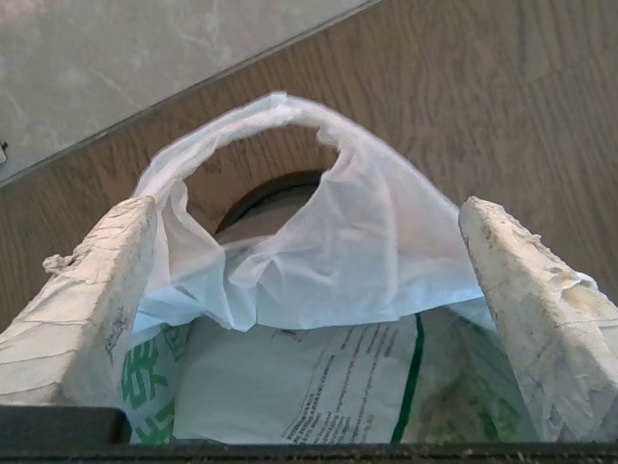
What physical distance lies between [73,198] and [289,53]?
10.81 inches

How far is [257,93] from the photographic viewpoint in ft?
1.38

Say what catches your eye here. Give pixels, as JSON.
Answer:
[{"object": "trash bag", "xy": [313, 270]}]

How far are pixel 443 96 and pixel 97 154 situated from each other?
362 millimetres

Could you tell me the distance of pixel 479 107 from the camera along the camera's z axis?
16.99 inches

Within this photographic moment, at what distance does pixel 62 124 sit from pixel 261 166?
0.706 ft

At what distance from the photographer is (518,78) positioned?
429mm

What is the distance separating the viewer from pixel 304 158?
0.43 meters

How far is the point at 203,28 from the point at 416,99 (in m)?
0.23

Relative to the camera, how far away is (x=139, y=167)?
1.406 ft

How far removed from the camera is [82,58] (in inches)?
16.19

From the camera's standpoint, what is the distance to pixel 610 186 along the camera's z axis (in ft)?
1.46

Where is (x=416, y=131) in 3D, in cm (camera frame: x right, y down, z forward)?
(10.8, -10.2, 43.2)

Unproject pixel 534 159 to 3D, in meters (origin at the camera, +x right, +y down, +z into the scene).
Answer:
(0.228, -0.074, 0.441)

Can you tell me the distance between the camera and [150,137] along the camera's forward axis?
0.42m
